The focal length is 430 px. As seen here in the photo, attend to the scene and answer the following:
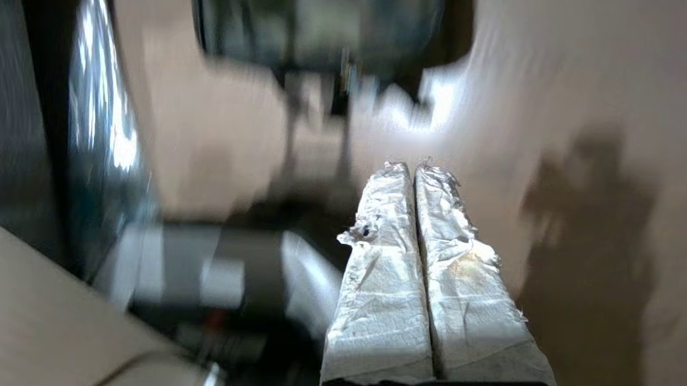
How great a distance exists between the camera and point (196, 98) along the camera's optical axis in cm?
80.3

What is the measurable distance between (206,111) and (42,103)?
1.005 ft

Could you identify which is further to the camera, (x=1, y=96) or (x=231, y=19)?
(x=1, y=96)

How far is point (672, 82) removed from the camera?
21.84 inches

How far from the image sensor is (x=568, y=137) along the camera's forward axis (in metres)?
0.610

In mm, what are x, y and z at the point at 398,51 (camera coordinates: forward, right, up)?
(496, 64, 163)

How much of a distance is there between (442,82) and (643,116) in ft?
0.948

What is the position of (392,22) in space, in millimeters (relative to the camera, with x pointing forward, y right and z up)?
(494, 56, 197)

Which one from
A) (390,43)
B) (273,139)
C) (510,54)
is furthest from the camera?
(273,139)

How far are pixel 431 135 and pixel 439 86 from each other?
76 mm

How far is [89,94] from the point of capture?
836 mm

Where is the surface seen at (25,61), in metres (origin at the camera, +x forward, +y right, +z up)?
(0.739, -0.519, 0.215)

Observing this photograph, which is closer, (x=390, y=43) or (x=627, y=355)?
(x=390, y=43)

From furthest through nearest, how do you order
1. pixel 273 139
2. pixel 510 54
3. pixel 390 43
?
pixel 273 139 → pixel 510 54 → pixel 390 43

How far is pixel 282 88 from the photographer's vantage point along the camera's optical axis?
2.440ft

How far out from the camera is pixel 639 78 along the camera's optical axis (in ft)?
1.860

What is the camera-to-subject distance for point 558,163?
2.032ft

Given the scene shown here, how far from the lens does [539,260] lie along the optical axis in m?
0.654

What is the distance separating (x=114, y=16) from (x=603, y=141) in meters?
0.860

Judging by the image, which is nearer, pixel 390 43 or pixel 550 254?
pixel 390 43

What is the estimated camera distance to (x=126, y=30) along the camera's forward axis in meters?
0.822

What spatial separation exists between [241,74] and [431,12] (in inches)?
15.65

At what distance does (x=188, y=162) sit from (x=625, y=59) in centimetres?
74.8
